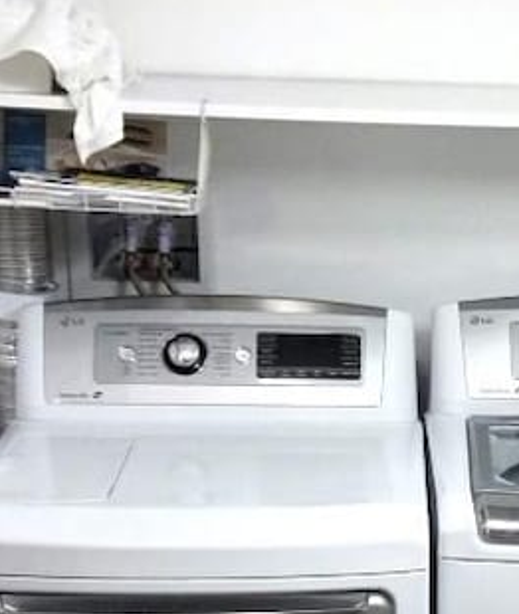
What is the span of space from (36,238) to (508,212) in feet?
2.73

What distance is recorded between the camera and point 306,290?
2.50 metres

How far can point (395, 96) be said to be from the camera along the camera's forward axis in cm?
228

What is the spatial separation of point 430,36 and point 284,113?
404mm

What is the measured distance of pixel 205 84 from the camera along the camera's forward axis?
2357mm

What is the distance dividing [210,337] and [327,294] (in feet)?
0.96

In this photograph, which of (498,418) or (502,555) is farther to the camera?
(498,418)

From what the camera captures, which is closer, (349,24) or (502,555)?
(502,555)

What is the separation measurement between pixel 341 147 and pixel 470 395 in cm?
50

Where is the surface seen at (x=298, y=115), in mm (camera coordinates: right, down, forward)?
(61, -294, 2131)

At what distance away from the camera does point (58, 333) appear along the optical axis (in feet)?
7.59

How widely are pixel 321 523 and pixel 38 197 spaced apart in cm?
72

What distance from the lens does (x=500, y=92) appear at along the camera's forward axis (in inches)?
93.1

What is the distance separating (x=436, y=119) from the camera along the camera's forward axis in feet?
6.94

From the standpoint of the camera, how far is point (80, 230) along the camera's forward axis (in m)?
2.50

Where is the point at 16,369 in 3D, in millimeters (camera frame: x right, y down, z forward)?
(-407, 107, 2347)

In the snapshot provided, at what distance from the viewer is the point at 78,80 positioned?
2.11 metres

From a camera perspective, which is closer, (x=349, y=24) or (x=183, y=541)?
(x=183, y=541)

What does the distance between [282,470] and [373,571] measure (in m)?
0.26

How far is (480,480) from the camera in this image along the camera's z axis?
2017 millimetres

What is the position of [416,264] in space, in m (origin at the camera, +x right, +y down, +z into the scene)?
(0.29, -0.08, 2.48)
